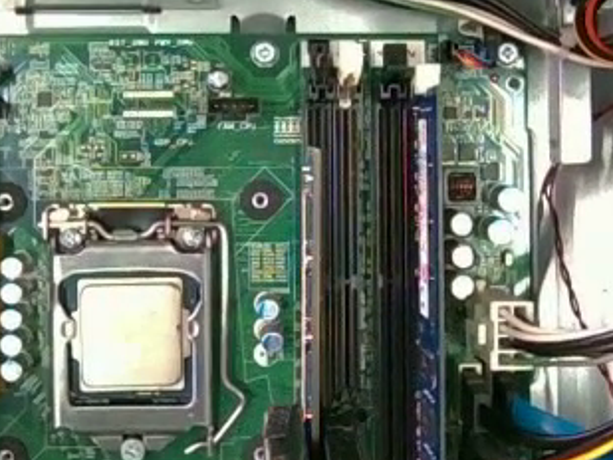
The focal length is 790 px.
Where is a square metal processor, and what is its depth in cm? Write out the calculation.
Location: (129, 347)
Endpoints: (129, 278), (129, 391)
Size in the image = 391 - 278 = 113 px
Actual size ≈ 3.3 cm
Distance from the camera = focal length · actual size / size in the image = 790 · 3.3 / 113 = 23.1 cm
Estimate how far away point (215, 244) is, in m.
0.231
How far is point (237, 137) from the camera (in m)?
0.234
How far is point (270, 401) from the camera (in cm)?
23.3
